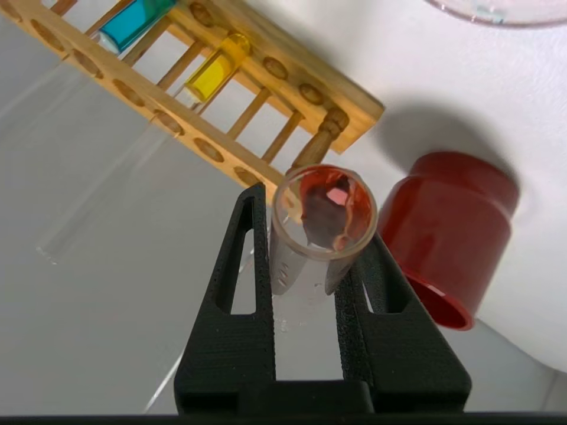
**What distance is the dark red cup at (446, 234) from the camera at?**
I'd say 221 mm.

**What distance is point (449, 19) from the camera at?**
I'd say 174 mm.

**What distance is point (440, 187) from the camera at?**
I'd say 235 mm.

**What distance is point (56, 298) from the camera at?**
I'd say 383 mm.

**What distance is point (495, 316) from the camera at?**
I'd say 457 mm.

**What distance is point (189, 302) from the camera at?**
I'd say 412 mm.

